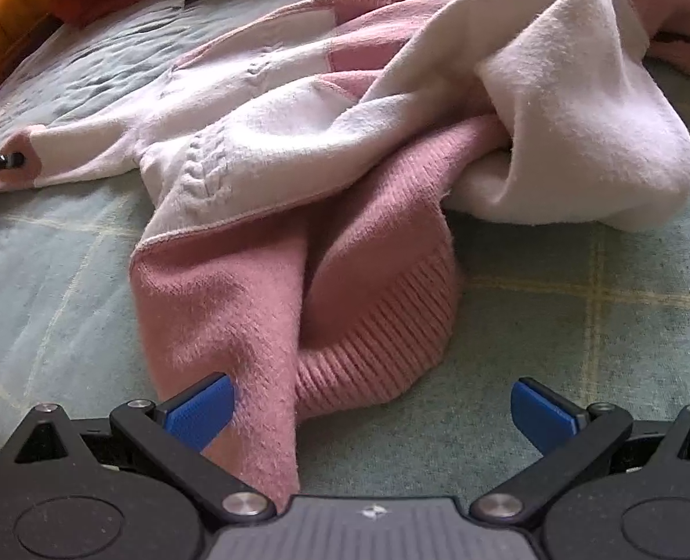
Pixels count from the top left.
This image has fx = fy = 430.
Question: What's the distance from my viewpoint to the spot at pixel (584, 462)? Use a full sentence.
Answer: The spot at pixel (584, 462) appears at a camera distance of 6.2 centimeters.

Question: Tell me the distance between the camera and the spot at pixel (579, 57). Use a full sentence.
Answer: From the viewpoint of this photo, the spot at pixel (579, 57) is 14.5 centimeters away.

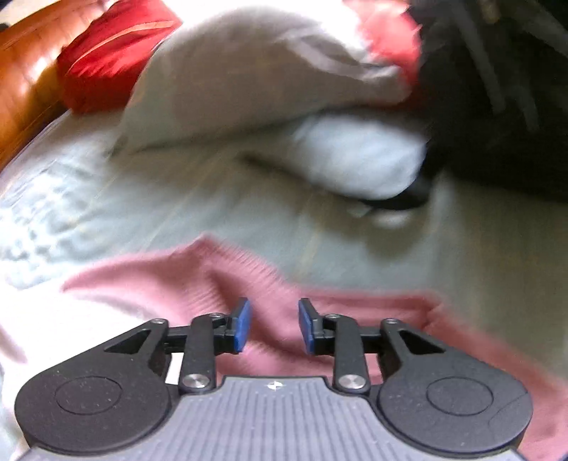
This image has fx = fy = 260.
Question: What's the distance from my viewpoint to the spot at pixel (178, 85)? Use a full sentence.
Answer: The spot at pixel (178, 85) appears at a camera distance of 29.8 centimeters.

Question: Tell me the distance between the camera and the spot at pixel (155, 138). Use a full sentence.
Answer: From the viewpoint of this photo, the spot at pixel (155, 138) is 34.2 centimeters away.

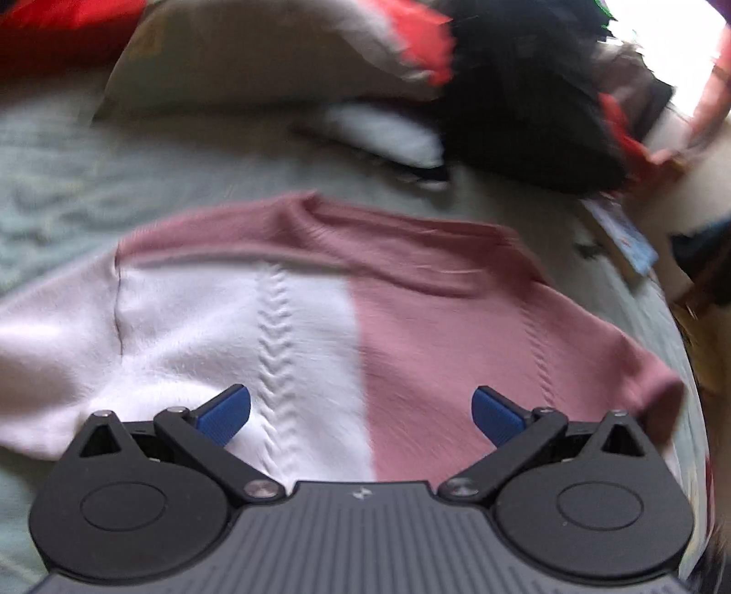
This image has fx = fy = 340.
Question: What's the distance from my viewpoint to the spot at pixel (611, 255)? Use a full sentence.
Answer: The spot at pixel (611, 255) appears at a camera distance of 50.6 centimeters.

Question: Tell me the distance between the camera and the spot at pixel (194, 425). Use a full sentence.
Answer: From the viewpoint of this photo, the spot at pixel (194, 425) is 9.6 centimeters away.

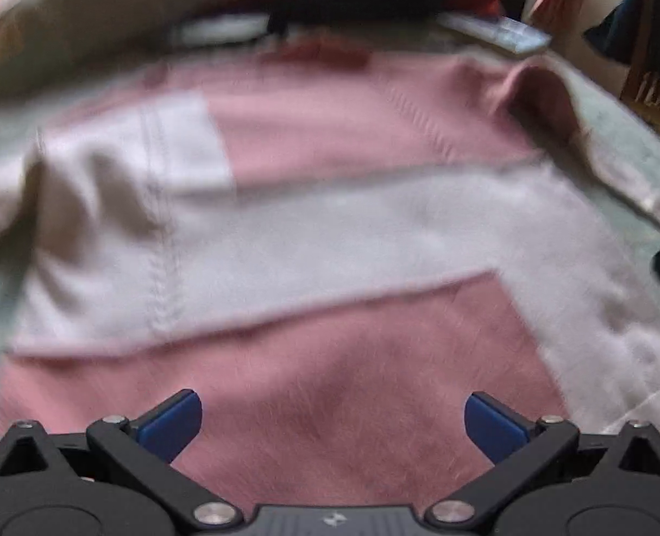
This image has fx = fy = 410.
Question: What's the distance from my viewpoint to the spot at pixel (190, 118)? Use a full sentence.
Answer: The spot at pixel (190, 118) appears at a camera distance of 34.2 centimeters.

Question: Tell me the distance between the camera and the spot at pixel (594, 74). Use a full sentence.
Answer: From the viewpoint of this photo, the spot at pixel (594, 74) is 146.6 centimeters away.

